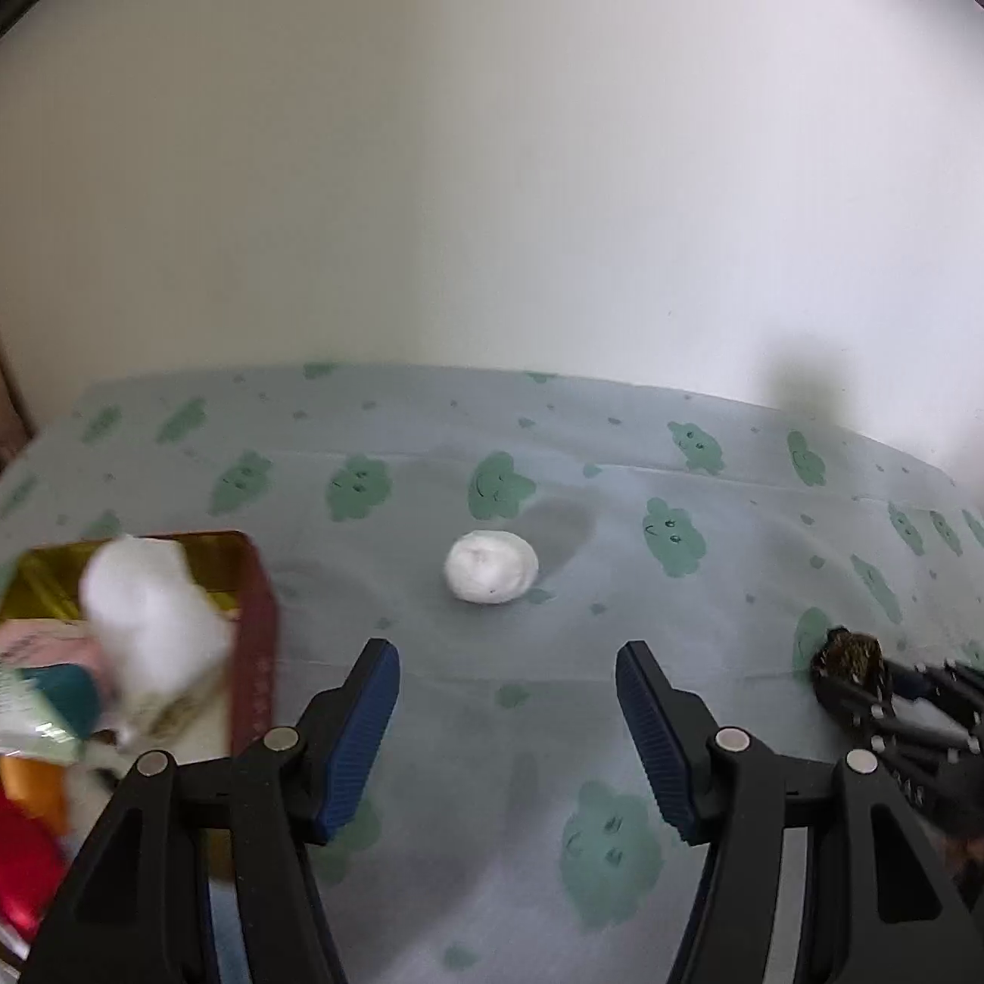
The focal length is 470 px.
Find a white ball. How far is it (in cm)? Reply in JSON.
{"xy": [491, 567], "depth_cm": 22.8}
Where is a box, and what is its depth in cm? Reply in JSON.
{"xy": [256, 643], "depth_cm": 18.3}
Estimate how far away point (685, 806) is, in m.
0.063
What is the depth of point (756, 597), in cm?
26.3
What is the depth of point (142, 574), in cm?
14.7
